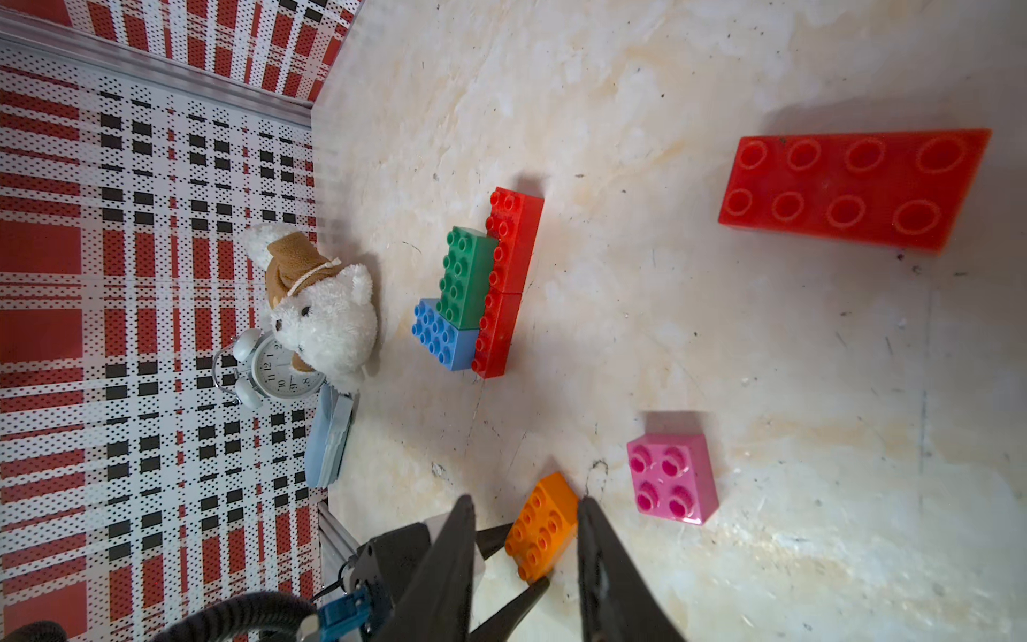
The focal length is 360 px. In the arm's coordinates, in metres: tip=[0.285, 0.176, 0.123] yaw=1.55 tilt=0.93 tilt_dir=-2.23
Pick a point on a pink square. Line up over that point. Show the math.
Pink square: pixel (670, 478)
Spot straight below the gripper: (682, 442)
Error right in the picture ≈ -0.004 m
Error up in the picture ≈ -0.015 m
Picture right, in the arm's axes = (cos(yaw), sin(yaw)) = (cos(1.55), sin(1.55)) = (0.021, 1.000)
Picture up, in the arm's axes = (-sin(yaw), cos(yaw)) = (-1.000, 0.021)
Move = error right × picture right + error up × picture up = -0.004 × (0.021, 1.000) + (-0.015) × (-1.000, 0.021) = (0.015, -0.004) m
Goal = tip + move = (0.285, 0.176) + (0.015, -0.004) = (0.300, 0.172) m
Distance to move = √(0.015² + (-0.004)²) = 0.016 m
Already lined up (within 0.02 m)? 0.016 < 0.02, so yes
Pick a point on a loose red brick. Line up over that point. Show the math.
Loose red brick: pixel (849, 188)
Spot straight below the gripper: (682, 442)
Error right in the picture ≈ 0.058 m
Error up in the picture ≈ 0.092 m
Picture right, in the arm's axes = (cos(yaw), sin(yaw)) = (cos(1.55), sin(1.55)) = (0.021, 1.000)
Picture up, in the arm's axes = (-sin(yaw), cos(yaw)) = (-1.000, 0.021)
Move = error right × picture right + error up × picture up = 0.058 × (0.021, 1.000) + 0.092 × (-1.000, 0.021) = (-0.091, 0.060) m
Goal = tip + move = (0.285, 0.176) + (-0.091, 0.060) = (0.194, 0.236) m
Distance to move = √((-0.091)² + 0.060²) = 0.109 m
Already lined up (within 0.02 m)? 0.109 ≥ 0.02, so no
